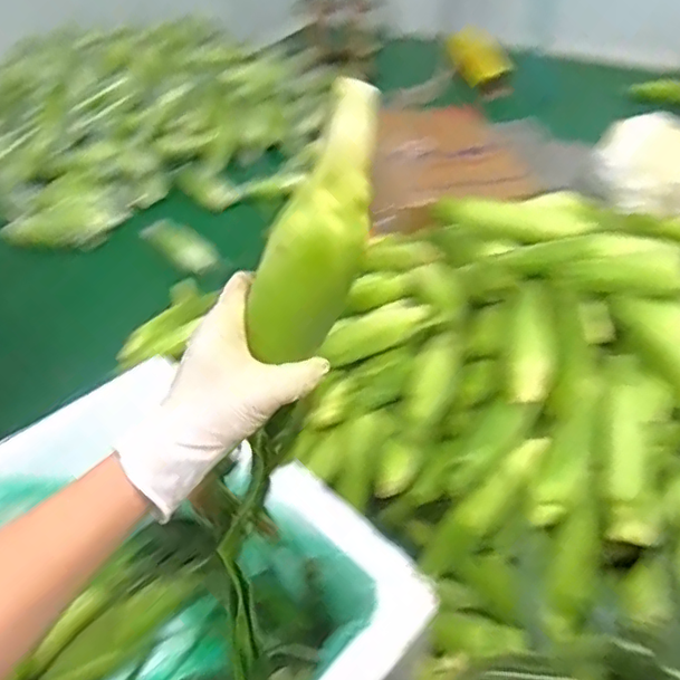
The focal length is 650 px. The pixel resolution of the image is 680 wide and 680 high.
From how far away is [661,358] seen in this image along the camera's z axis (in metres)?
0.912

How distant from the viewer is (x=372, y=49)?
2.508 metres

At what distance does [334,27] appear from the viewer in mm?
2261

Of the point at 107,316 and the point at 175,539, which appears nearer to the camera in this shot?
the point at 175,539

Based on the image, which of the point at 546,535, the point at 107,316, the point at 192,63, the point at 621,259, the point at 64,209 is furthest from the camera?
the point at 192,63

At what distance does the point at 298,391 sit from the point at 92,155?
146.4 centimetres

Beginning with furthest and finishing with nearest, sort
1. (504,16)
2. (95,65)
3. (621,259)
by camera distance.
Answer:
(504,16)
(95,65)
(621,259)

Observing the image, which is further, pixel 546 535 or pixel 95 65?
pixel 95 65

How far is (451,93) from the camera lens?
6.799 ft

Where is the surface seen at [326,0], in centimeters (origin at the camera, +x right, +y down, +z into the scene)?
(-4.4, -111.1, 213.4)

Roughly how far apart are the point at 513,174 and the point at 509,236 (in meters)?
0.549

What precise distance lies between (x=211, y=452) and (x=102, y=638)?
52.9cm

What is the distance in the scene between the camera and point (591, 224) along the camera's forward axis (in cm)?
97.2

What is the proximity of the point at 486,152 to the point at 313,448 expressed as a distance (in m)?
0.836

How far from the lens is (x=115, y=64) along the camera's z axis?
1802 mm

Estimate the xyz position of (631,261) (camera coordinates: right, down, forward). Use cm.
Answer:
(41.6, -11.2, 93.5)

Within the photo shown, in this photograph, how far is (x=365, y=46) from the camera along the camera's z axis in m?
2.486

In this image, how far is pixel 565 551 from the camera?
840 mm

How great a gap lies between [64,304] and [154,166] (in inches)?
19.36

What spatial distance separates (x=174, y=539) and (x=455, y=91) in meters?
1.703

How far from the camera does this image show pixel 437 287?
1.090 meters

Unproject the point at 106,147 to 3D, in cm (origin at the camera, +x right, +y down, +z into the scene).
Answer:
(-59.8, -49.2, 166.5)
